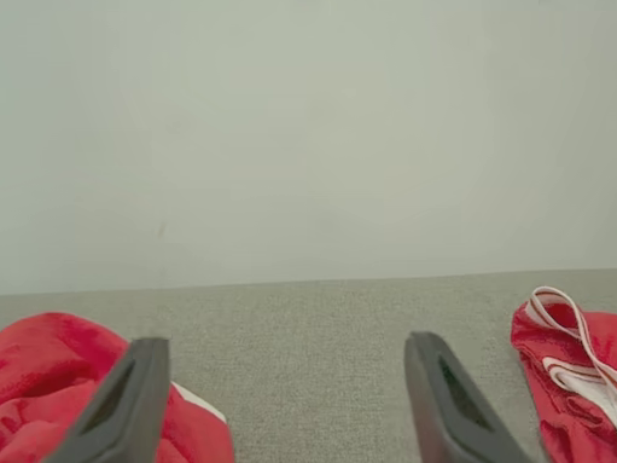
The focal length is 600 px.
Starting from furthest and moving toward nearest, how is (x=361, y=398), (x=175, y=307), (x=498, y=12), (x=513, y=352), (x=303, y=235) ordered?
(x=303, y=235)
(x=498, y=12)
(x=175, y=307)
(x=513, y=352)
(x=361, y=398)

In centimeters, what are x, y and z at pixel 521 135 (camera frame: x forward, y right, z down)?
(61.6, 21.2, -9.3)

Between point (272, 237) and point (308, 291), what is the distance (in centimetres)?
21.2

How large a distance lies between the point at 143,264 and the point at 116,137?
0.137 metres

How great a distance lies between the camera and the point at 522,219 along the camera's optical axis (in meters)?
0.640

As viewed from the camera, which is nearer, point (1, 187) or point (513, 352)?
point (513, 352)

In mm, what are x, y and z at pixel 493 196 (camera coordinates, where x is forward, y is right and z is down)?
(634, 193, -35)

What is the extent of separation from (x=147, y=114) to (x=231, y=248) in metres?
0.158

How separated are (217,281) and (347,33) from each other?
0.937 feet

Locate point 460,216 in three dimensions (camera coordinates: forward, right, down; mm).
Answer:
(642, 161, -14)

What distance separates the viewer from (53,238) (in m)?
0.663

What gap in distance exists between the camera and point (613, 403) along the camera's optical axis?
0.264 metres

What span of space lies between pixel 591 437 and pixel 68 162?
560mm

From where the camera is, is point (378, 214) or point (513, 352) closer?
point (513, 352)

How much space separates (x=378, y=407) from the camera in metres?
0.301

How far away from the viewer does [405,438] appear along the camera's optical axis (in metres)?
0.277

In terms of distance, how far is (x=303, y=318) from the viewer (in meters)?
0.406

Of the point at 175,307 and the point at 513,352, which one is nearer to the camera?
the point at 513,352

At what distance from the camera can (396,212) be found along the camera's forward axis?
0.642 meters

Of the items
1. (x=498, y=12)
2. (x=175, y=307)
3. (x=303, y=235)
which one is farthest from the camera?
(x=303, y=235)

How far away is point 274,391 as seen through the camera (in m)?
0.320

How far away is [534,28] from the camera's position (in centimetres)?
58.9

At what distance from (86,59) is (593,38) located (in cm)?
48.0
